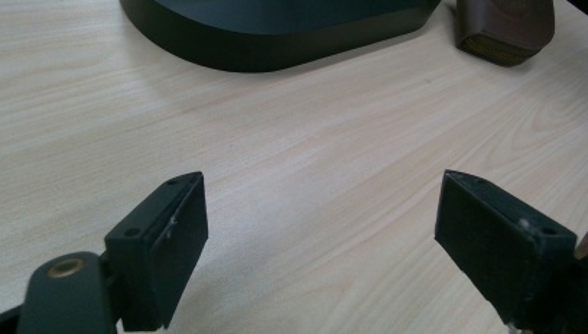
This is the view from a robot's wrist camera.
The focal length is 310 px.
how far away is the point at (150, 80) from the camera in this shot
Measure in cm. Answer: 17.8cm
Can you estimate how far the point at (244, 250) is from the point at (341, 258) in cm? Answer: 4.8cm
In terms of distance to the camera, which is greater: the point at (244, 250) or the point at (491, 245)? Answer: The point at (244, 250)
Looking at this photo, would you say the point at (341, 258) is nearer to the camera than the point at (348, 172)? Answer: Yes
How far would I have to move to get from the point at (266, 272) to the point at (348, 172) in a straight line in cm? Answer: 7.5cm
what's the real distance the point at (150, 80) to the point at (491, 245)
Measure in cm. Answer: 17.8cm
